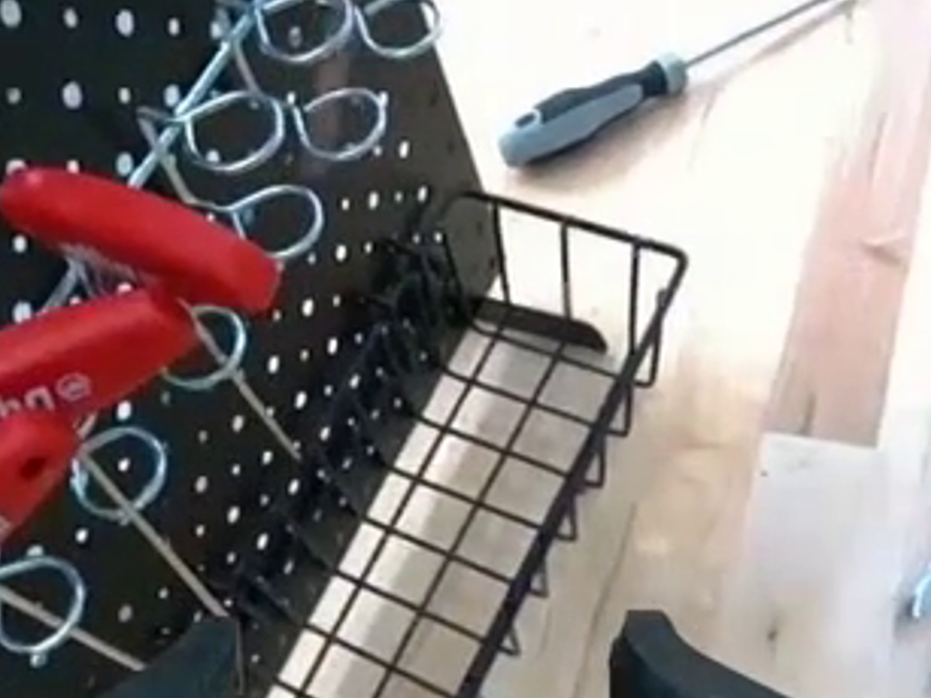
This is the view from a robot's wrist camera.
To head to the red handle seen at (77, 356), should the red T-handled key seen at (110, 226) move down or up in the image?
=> Down.
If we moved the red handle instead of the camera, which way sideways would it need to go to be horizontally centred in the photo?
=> Right.
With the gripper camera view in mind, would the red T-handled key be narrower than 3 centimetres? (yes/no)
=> Yes.
